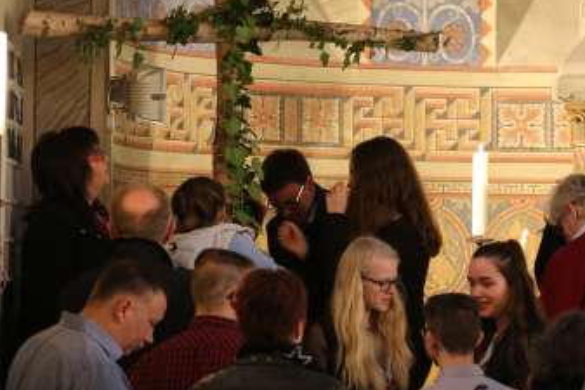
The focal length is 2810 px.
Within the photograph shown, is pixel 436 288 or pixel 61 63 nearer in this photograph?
pixel 61 63

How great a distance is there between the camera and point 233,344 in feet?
25.1

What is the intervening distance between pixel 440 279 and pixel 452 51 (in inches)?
64.4

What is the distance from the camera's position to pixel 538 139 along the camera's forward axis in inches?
773

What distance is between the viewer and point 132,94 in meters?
14.6

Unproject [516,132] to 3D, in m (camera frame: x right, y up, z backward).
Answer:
(1.56, 0.44, -19.57)

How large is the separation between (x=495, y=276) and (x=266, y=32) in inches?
188

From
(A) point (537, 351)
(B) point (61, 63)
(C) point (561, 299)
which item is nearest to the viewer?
(A) point (537, 351)

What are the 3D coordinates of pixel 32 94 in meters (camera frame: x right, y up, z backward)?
(-1.27, 0.49, -13.64)

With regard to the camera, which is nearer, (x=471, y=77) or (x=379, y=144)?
(x=379, y=144)

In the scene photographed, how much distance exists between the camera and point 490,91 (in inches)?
770

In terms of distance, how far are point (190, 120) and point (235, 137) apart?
4.45 meters

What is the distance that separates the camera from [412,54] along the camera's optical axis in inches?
758

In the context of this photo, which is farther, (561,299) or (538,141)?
(538,141)

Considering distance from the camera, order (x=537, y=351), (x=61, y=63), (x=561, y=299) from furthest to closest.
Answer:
1. (x=61, y=63)
2. (x=561, y=299)
3. (x=537, y=351)

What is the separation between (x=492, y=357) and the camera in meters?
8.77

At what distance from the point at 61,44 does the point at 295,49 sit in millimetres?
5176

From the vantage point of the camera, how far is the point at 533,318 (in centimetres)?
897

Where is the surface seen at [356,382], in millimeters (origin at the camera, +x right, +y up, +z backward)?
(201, -588, -8830)

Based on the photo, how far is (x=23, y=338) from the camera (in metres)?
11.3

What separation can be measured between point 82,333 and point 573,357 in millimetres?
1341

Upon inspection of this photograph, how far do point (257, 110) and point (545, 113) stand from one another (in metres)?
2.28

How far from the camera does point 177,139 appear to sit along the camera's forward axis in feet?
57.1
